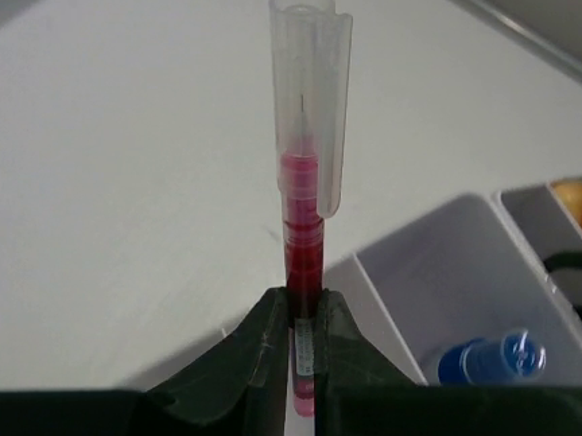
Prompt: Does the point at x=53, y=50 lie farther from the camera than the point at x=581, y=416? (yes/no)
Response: yes

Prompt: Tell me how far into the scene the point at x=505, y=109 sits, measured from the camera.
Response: Relative to the camera, the point at x=505, y=109 sits at a depth of 39 cm.

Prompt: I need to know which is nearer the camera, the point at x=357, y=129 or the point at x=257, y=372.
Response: The point at x=357, y=129 and the point at x=257, y=372 differ in depth, and the closer of them is the point at x=257, y=372.

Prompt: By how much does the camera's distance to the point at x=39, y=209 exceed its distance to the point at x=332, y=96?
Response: The camera's distance to the point at x=39, y=209 is greater than its distance to the point at x=332, y=96 by 18 cm.

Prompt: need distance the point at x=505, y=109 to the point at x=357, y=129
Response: Taking depth into account, the point at x=505, y=109 and the point at x=357, y=129 are 13 cm apart.

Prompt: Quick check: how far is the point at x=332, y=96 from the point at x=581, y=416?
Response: The point at x=581, y=416 lies at a distance from the point at x=332, y=96 of about 8 cm.

